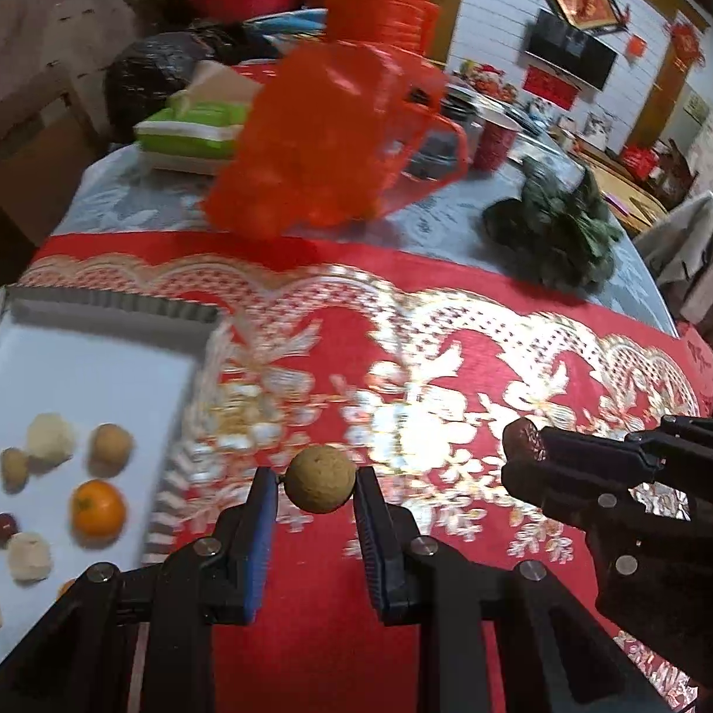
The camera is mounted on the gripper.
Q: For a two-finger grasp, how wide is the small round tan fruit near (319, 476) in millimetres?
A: 21 millimeters
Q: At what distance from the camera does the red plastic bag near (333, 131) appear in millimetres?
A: 204 millimeters
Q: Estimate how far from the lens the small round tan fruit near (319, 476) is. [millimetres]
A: 107 millimeters
